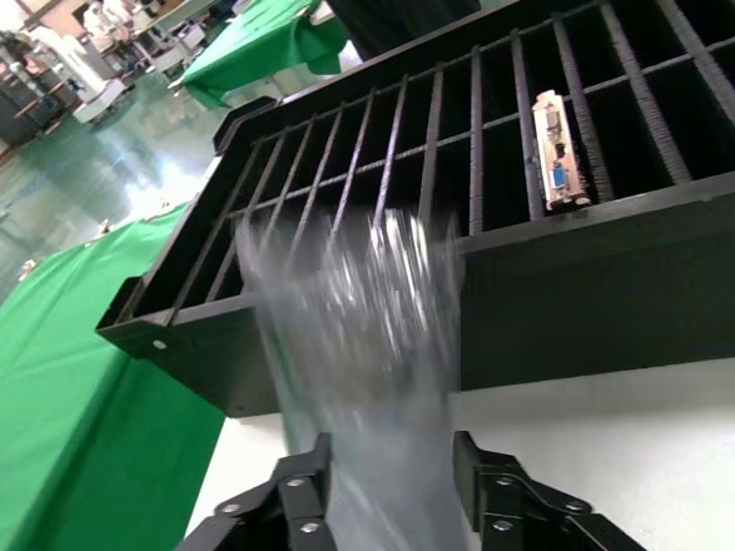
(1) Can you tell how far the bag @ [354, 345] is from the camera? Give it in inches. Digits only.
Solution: 8.4
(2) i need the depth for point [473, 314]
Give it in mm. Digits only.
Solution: 294
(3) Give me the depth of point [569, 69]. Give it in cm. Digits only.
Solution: 34.8
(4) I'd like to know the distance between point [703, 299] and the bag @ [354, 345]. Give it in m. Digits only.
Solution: 0.188
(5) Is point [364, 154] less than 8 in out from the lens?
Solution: no
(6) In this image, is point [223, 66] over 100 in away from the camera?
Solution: no
